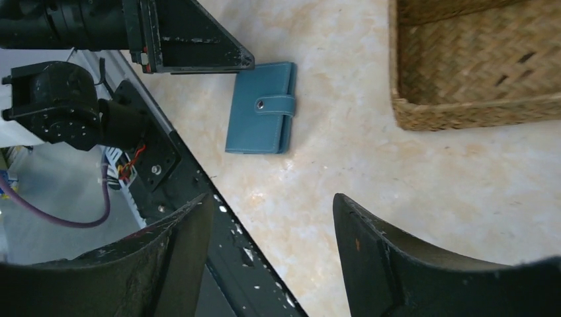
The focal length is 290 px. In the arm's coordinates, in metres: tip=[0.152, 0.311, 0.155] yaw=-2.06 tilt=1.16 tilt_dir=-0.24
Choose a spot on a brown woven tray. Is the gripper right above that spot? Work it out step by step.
Brown woven tray: at (475, 47)
Going straight down, the gripper lands at: (347, 211)
Offset right in the image ≈ 0.118 m
Offset up in the image ≈ 0.132 m
Image right, in the arm's axes = (cos(yaw), sin(yaw)) = (cos(-2.06), sin(-2.06)) = (-0.470, -0.883)
Image up, in the arm's axes = (-sin(yaw), cos(yaw)) = (0.883, -0.470)
Move = offset right × image right + offset up × image up = 0.118 × (-0.470, -0.883) + 0.132 × (0.883, -0.470) = (0.061, -0.166) m
Goal = tip + move = (0.152, 0.311) + (0.061, -0.166) = (0.213, 0.145) m
Length of the move = √(0.061² + (-0.166)²) = 0.177 m
Lined up (within 0.02 m)? 0.177 ≥ 0.02, so no
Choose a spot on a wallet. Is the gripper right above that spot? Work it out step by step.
Wallet: at (263, 100)
Going straight down, the gripper lands at: (347, 211)
Offset right in the image ≈ -0.079 m
Offset up in the image ≈ 0.118 m
Image right, in the arm's axes = (cos(yaw), sin(yaw)) = (cos(-2.06), sin(-2.06)) = (-0.470, -0.883)
Image up, in the arm's axes = (-sin(yaw), cos(yaw)) = (0.883, -0.470)
Move = offset right × image right + offset up × image up = -0.079 × (-0.470, -0.883) + 0.118 × (0.883, -0.470) = (0.141, 0.014) m
Goal = tip + move = (0.152, 0.311) + (0.141, 0.014) = (0.293, 0.325) m
Length of the move = √(0.141² + 0.014²) = 0.142 m
Lined up (within 0.02 m)? 0.142 ≥ 0.02, so no
